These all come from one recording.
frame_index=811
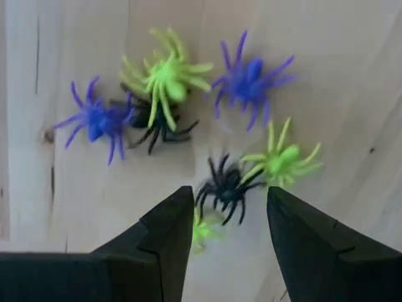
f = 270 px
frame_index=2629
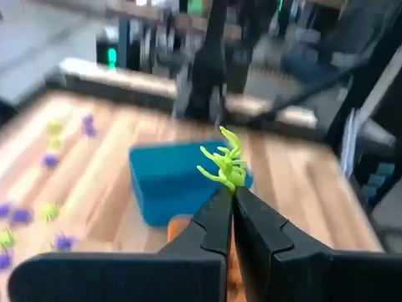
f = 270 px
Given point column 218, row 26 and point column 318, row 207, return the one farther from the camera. point column 218, row 26
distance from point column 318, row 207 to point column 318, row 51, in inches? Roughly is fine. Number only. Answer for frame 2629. 98
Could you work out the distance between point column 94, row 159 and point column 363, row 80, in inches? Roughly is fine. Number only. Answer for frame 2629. 23
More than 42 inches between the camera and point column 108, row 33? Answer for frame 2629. Yes
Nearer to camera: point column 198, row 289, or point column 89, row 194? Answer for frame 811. point column 89, row 194
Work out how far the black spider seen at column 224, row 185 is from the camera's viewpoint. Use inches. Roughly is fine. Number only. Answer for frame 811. 5
